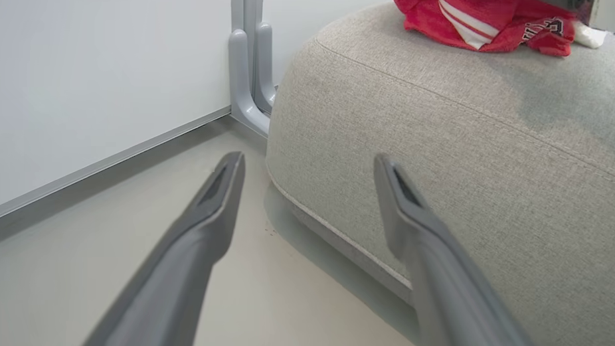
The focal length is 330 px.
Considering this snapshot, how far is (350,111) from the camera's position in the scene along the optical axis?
350mm

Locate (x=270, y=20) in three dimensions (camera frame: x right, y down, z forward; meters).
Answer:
(-0.076, -0.323, 0.666)

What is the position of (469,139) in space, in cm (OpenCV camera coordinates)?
(14.9, -3.2, 29.4)

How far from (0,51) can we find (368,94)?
1.451ft

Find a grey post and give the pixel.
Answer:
(246, 50)

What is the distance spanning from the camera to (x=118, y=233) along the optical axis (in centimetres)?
51.9

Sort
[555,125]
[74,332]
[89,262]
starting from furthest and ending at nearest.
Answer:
[89,262], [74,332], [555,125]

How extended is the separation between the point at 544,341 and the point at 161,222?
0.544 meters

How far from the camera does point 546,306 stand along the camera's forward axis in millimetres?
288

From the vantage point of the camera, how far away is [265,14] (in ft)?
2.118

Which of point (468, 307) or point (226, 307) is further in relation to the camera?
point (226, 307)

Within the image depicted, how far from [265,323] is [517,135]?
1.273ft

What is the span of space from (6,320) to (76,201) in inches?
8.44

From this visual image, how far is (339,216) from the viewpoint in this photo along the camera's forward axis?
0.419 metres

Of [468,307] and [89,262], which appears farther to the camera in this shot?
[89,262]

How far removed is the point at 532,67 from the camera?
0.319 meters

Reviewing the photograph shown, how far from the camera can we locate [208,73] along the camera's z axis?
61.4cm

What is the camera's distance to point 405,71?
0.330 m
